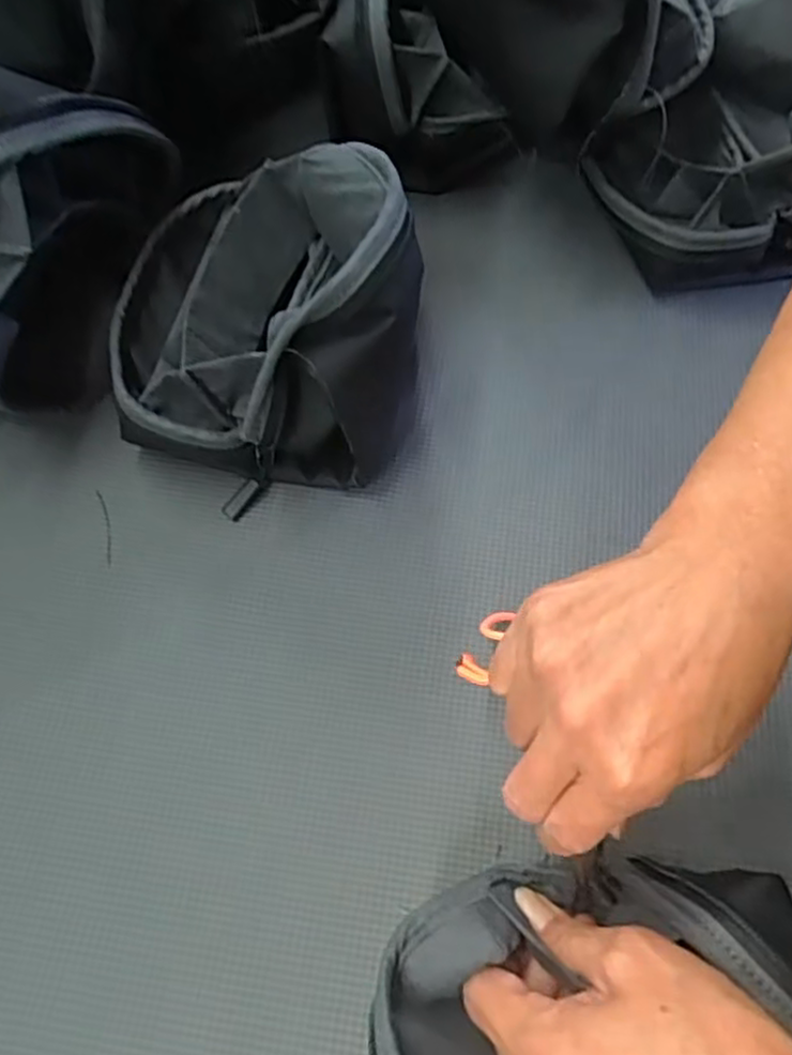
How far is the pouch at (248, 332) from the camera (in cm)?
38.5
